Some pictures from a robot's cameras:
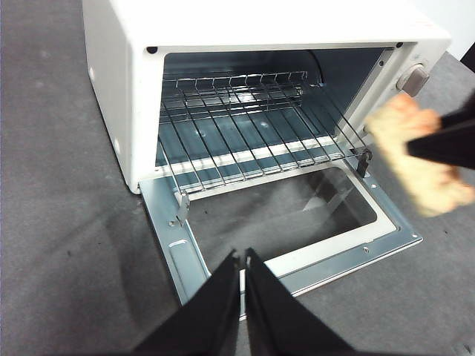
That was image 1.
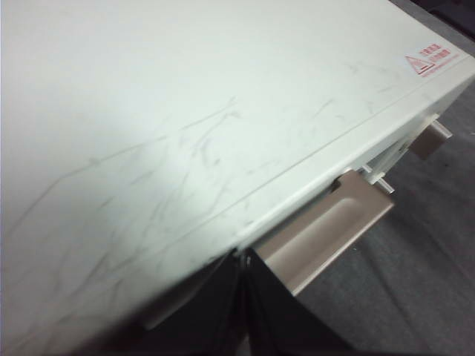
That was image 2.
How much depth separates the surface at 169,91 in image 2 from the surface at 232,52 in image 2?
2.6 centimeters

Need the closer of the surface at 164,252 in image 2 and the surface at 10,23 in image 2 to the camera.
The surface at 164,252 in image 2

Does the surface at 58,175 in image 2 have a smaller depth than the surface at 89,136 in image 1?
Yes

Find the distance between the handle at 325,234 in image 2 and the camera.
14.7 centimeters

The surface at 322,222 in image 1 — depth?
43.4 centimeters

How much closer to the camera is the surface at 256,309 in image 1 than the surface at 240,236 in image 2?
4.3 centimeters

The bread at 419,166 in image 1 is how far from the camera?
23.0 centimeters

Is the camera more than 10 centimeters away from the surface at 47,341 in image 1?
Yes

